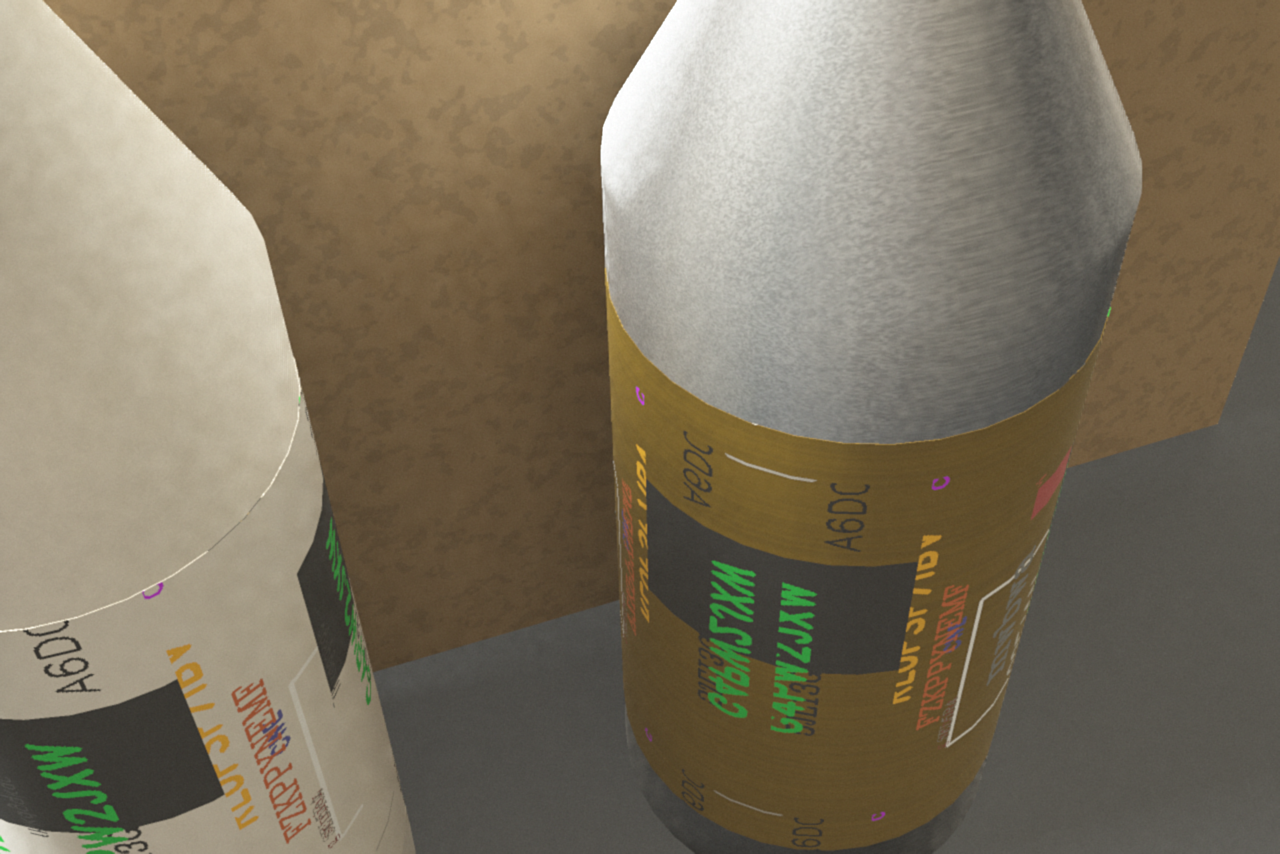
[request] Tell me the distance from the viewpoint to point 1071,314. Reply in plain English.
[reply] 18.0 cm.
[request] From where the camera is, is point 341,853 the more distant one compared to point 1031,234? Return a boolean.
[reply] True
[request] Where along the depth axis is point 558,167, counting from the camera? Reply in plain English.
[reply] That's 23.1 cm.
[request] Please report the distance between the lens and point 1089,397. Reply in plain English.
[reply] About 31.8 cm from the camera.
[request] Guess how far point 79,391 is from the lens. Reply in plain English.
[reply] About 15.3 cm from the camera.
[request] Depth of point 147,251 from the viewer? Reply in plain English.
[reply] Its depth is about 15.6 cm.
